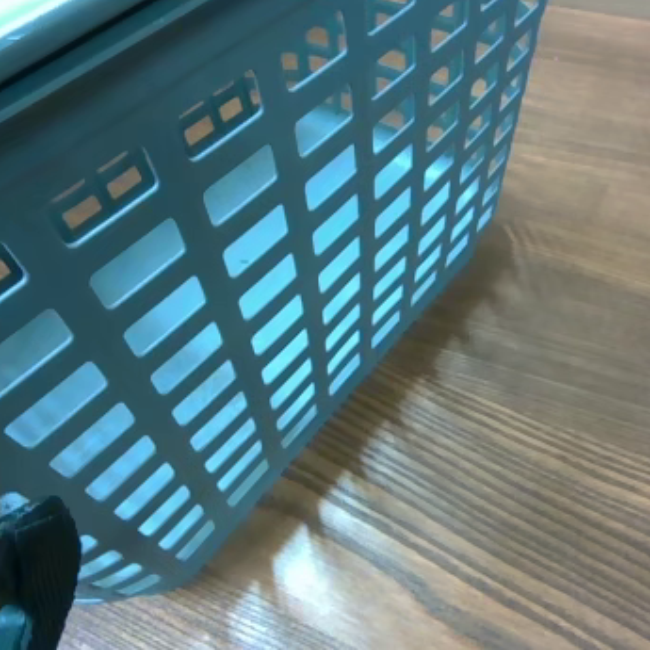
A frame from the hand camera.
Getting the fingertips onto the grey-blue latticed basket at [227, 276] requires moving 51 mm left, 1 mm up and 100 mm forward.
